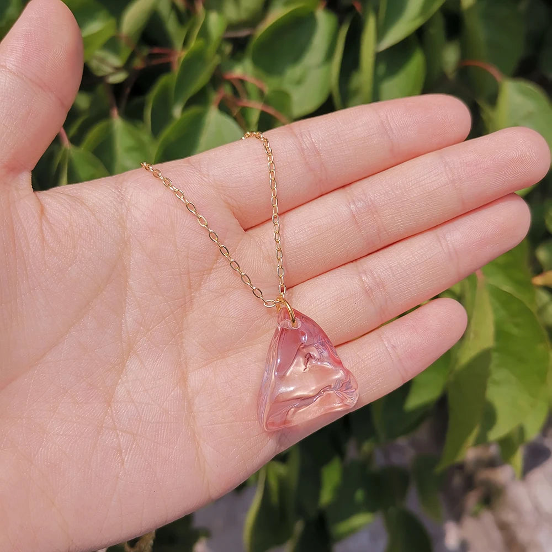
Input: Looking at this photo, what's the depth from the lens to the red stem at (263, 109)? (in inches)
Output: Depth: 15.2 in.
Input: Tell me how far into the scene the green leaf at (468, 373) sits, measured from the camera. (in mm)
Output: 365 mm.
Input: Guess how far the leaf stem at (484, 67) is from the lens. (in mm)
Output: Maybe 386 mm.
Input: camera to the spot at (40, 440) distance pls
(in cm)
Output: I'd say 34.6 cm.
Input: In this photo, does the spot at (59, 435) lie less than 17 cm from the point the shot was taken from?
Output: No.
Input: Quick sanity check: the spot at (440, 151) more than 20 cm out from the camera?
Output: Yes.
